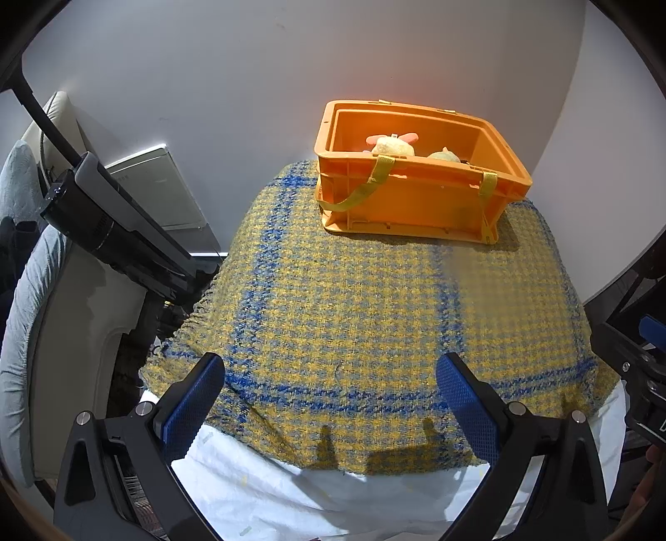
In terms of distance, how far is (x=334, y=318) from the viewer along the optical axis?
1.038 feet

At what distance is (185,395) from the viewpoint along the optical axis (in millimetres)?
75

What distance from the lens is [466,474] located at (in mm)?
211

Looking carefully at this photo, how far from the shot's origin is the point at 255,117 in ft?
1.558

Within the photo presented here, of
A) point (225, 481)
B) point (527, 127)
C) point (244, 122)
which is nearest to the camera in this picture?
point (225, 481)

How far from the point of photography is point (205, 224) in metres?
0.835

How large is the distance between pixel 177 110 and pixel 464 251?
70.8 centimetres

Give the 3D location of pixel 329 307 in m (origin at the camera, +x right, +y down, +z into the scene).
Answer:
(-0.002, 0.034, 0.324)

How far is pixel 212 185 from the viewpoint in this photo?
0.671 metres

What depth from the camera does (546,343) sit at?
0.273m

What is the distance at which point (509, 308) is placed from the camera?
0.303 m

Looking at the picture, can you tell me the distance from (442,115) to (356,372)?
15.66 inches

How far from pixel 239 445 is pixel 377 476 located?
154 mm

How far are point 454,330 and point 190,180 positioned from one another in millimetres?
794

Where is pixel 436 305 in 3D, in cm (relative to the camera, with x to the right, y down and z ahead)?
(13.7, 3.2, 31.5)

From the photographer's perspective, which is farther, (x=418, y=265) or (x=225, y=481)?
(x=418, y=265)

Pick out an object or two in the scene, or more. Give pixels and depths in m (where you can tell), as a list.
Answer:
- orange plastic crate (416,200)
- white sheet (291,491): 0.203 m
- pale cushioned chair (41,336)

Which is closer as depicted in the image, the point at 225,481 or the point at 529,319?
the point at 225,481
